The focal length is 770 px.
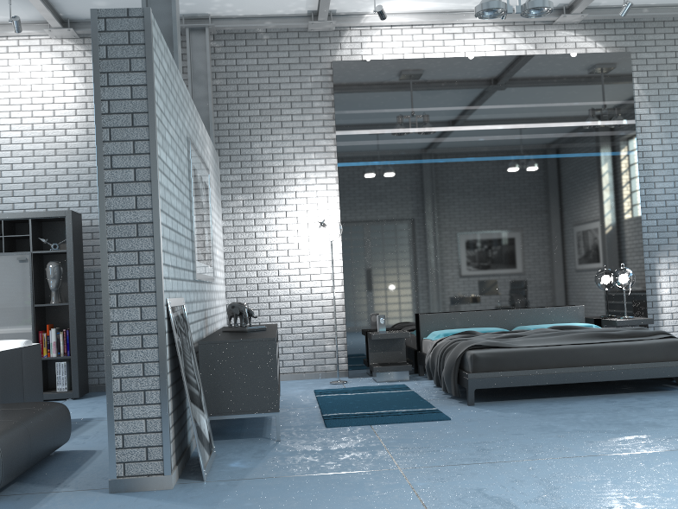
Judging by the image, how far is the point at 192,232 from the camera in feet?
17.8

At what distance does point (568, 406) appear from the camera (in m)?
5.82

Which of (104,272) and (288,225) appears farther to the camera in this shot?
(288,225)

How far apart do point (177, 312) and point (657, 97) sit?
6819mm

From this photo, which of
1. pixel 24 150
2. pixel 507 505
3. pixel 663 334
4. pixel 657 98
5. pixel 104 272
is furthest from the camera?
pixel 657 98

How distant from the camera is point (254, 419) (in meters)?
5.94

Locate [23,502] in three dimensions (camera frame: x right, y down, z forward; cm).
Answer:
(-157, 123, 378)

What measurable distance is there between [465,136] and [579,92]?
4.65 ft

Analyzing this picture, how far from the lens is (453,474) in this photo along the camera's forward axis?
3.93 meters

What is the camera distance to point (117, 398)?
3905 mm

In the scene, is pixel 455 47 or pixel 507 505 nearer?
pixel 507 505

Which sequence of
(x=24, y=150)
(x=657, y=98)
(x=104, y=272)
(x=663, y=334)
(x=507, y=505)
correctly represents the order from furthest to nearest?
(x=657, y=98) → (x=24, y=150) → (x=663, y=334) → (x=104, y=272) → (x=507, y=505)

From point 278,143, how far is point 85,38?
2.41 m

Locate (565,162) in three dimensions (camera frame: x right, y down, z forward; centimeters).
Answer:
(254, -103, 864)

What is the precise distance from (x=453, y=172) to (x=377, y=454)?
4.69 meters

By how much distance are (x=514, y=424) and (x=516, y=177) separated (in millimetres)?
4021

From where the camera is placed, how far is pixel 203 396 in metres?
4.67

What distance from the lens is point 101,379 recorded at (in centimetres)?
828

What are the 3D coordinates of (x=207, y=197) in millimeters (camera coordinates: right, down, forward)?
(-1142, -495, 6655)

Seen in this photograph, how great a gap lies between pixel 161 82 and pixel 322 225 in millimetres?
3822

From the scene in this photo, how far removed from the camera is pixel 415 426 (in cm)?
531

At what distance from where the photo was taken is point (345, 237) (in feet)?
27.6
